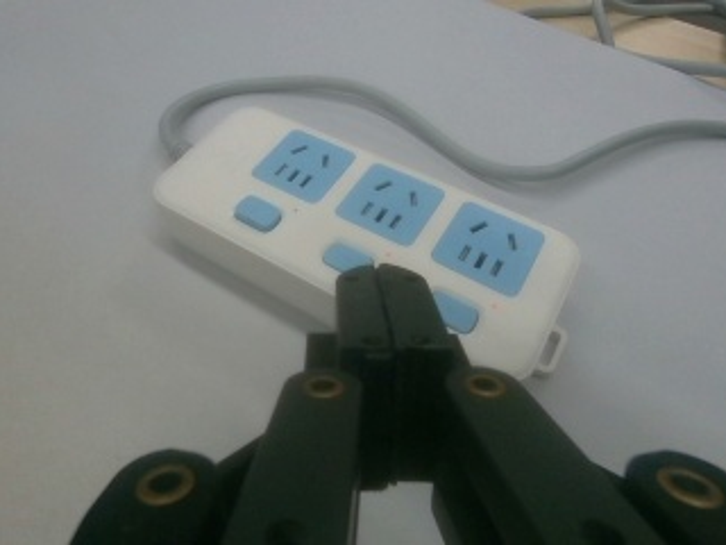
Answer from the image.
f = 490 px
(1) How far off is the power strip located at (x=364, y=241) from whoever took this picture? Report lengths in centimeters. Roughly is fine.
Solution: around 19 centimeters
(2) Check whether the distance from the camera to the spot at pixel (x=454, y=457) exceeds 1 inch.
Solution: yes
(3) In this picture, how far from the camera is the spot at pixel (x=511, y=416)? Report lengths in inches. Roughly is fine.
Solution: around 3 inches
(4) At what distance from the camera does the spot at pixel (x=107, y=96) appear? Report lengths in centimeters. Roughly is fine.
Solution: around 28 centimeters
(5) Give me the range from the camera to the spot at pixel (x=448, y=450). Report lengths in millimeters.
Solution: around 76 millimeters
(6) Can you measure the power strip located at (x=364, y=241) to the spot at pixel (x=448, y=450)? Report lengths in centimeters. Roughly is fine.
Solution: around 12 centimeters
